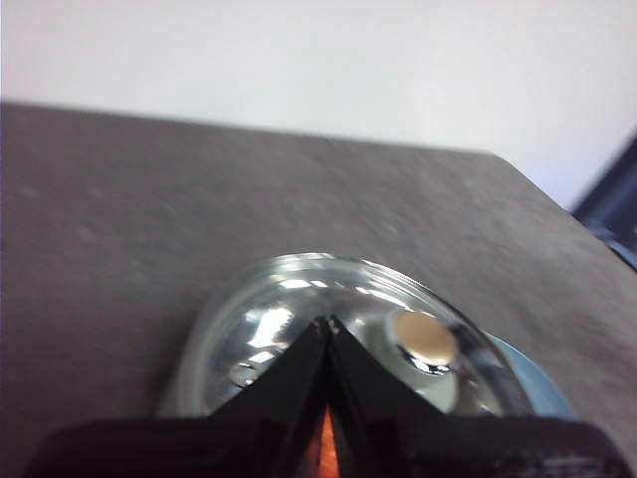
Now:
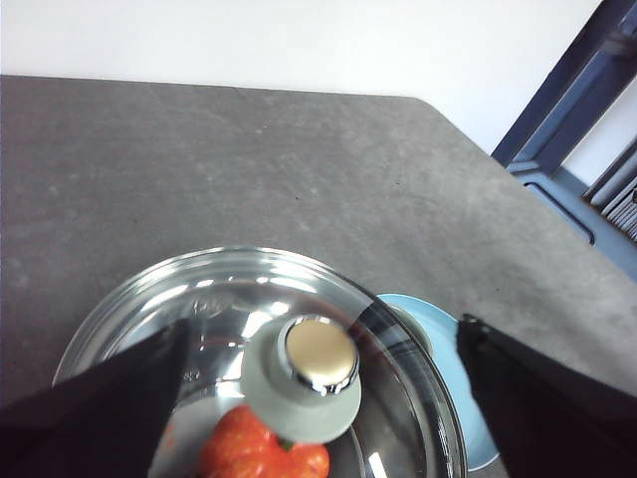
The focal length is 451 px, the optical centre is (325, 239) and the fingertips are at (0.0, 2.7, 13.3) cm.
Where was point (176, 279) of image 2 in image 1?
[294, 274]
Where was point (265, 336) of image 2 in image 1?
[370, 325]
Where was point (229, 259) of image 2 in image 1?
[334, 266]
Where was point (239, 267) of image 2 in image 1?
[342, 275]
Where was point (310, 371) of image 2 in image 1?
[415, 352]
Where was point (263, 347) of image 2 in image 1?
[369, 333]
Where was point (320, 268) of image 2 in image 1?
[413, 285]
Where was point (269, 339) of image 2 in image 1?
[374, 326]
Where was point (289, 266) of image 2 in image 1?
[384, 281]
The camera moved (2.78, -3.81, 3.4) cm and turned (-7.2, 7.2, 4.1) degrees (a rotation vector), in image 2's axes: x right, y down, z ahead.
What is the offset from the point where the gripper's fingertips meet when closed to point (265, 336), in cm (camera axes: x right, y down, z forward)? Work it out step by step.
Match in image 1: (370, 325)
Lens distortion: small
Corrected for the turn = (370, 325) rotated by (7.2, -7.2, -4.1) degrees = (317, 266)
Parallax in y = 266 - 336 = -70 px
Pixels from centre = 266 - 239 = 27 px
Depth = (focal length * move down - pixels from centre * move ahead) / parallax = (451 * (-3.81) - 27 * 3.4) / (-70) = (-1718.31 - 91.8) / (-70) = -1810.11 / (-70) = 25.9 cm
Right of the camera = (x - centre x) * depth / focal length = (265 - 325) * 25.9 / 451 = -3.4 cm
Down from the camera = (y - centre y) * depth / focal length = (336 - 239) * 25.9 / 451 = 5.6 cm
From the fingertips = (right, down, depth) - fingertips = (-3.4, 5.6, 25.9) - (0.0, 2.7, 13.3) = (-3.4, 2.9, 12.6) cm
Between the fingers? no
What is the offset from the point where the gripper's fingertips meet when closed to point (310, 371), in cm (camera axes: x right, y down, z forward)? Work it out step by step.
Match in image 1: (415, 352)
Lens distortion: small
Corrected for the turn = (415, 352) rotated by (7.2, -7.2, -4.1) degrees = (361, 287)
Parallax in y = 287 - 371 = -84 px
Pixels from centre = 287 - 239 = 48 px
Depth = (focal length * move down - pixels from centre * move ahead) / parallax = (451 * (-3.81) - 48 * 3.4) / (-84) = (-1718.31 - 163.2) / (-84) = -1881.51 / (-84) = 22.4 cm
Right of the camera = (x - centre x) * depth / focal length = (310 - 325) * 22.4 / 451 = -0.7 cm
Down from the camera = (y - centre y) * depth / focal length = (371 - 239) * 22.4 / 451 = 6.6 cm
From the fingertips = (right, down, depth) - fingertips = (-0.7, 6.6, 22.4) - (0.0, 2.7, 13.3) = (-0.7, 3.9, 9.1) cm
Between the fingers? no
